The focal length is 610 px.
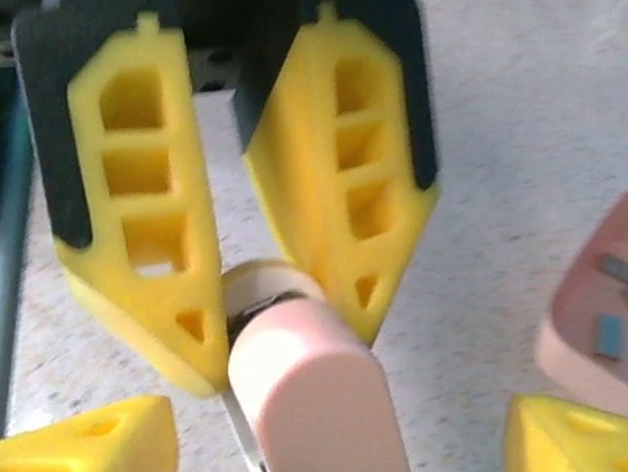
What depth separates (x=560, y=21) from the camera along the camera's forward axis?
536 millimetres

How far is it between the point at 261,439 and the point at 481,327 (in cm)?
27.4

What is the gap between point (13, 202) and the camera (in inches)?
15.71

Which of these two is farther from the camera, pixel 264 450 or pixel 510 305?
pixel 510 305

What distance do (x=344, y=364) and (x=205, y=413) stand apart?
0.793 feet

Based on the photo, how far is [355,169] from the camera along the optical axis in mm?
114

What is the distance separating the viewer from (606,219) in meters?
0.341

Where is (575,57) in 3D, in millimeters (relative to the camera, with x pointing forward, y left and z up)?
(503, -222, 152)

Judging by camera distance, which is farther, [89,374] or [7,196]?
[7,196]

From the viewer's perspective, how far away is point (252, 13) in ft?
0.442

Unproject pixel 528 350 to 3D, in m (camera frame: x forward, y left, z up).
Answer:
(0.335, -0.117, -0.062)

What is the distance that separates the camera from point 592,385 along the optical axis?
0.970 feet

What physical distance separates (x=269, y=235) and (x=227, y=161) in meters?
0.072

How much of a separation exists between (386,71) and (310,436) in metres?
0.065

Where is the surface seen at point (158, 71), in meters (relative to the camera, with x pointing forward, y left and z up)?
(0.100, 0.026, 0.027)

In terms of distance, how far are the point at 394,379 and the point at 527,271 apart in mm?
110

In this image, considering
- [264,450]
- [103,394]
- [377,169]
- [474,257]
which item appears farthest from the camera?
[474,257]

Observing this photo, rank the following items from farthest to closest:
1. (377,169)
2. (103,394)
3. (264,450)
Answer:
(103,394)
(377,169)
(264,450)

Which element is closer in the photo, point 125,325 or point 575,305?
point 125,325

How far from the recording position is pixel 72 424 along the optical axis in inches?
3.24

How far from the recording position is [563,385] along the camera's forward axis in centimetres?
31.8

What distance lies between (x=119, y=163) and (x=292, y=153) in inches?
1.31

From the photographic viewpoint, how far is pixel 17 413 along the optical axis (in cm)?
31.4
